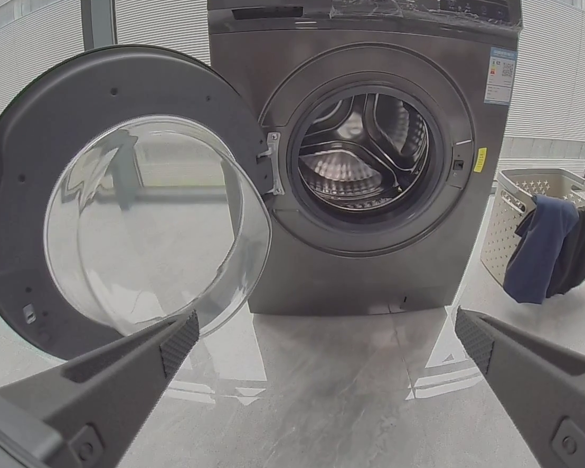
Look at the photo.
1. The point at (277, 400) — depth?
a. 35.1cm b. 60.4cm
b.
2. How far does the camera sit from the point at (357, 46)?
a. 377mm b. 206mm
a.
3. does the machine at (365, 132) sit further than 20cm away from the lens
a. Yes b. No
a.
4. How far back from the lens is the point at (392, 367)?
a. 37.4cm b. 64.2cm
b.
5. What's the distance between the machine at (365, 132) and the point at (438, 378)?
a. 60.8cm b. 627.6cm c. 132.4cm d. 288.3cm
a.
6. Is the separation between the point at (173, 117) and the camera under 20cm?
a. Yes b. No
b.
